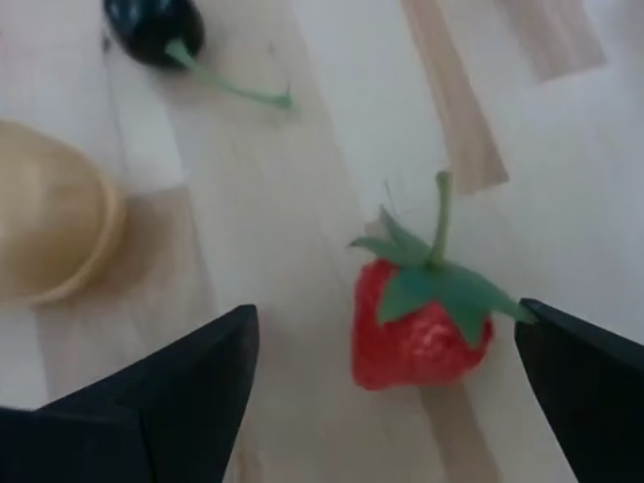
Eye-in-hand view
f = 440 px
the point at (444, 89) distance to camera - 12.7 cm
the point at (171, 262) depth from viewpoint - 11.9 cm
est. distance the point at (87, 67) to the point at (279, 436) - 11.8 cm
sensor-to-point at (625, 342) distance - 7.7 cm
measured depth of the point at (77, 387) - 11.3 cm
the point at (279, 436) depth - 10.9 cm
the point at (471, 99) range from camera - 12.6 cm
